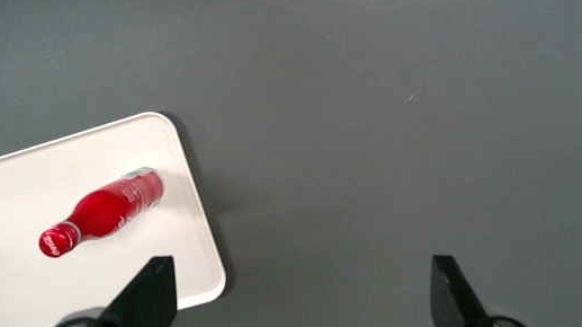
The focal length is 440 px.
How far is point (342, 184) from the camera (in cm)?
56.9
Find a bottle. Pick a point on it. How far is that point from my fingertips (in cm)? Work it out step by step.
Where the fingertips would meet: pixel (298, 263), depth ≈ 15.5 cm
Bottle: pixel (101, 212), depth ≈ 45.2 cm
Forward = object depth − fingertip depth = 45.2 − 15.5 = 29.7 cm
Right of the fingertips ≈ -22.5 cm
Down from the fingertips ≈ 4.9 cm
Distance = √(forward² + right² + down²) = √(29.7² + (-22.5)² + 4.9²) = 37.6 cm
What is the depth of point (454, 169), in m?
0.563
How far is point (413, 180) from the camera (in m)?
0.566
